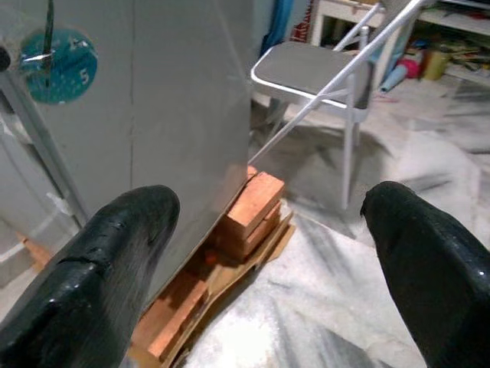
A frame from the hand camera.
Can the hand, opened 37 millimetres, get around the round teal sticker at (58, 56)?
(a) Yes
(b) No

(b) No

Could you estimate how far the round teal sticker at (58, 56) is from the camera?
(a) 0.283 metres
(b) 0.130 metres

(a) 0.283 metres

